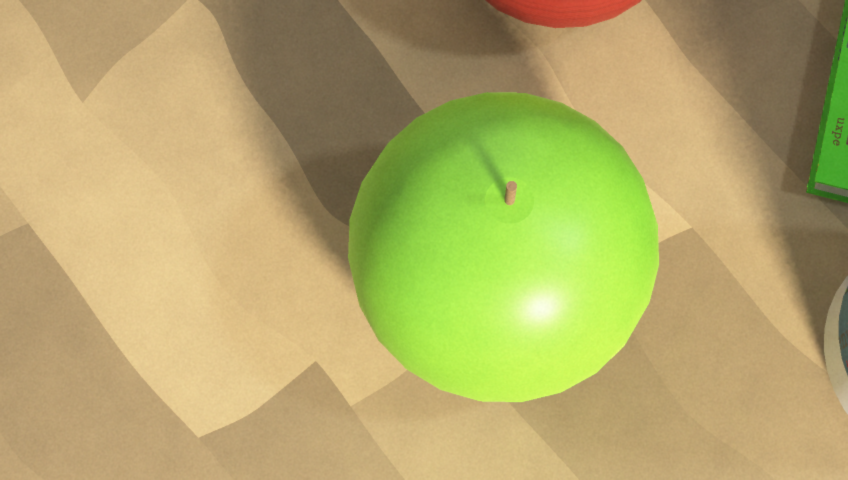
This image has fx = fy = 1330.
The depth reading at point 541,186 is 320 mm.
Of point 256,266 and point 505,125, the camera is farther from point 256,266.
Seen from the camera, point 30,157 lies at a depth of 404 mm.
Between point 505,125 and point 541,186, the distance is 20 mm.
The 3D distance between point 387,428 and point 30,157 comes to 137 mm.
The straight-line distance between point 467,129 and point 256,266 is 94 mm.
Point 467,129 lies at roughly 330 mm from the camera.
